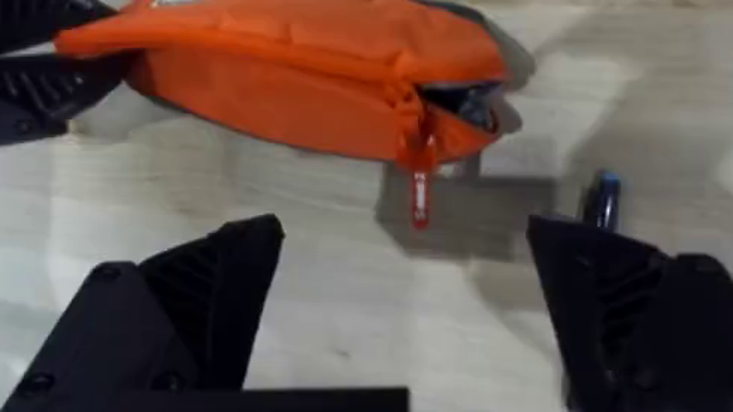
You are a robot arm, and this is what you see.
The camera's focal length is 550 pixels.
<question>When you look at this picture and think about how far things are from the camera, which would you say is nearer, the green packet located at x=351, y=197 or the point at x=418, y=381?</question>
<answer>There isn't a green packet in this view.</answer>
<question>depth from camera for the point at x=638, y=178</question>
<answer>0.268 meters.</answer>
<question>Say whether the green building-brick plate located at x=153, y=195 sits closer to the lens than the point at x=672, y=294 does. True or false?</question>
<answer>There isn't a green building-brick plate in this view.</answer>
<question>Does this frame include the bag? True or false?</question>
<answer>True.</answer>
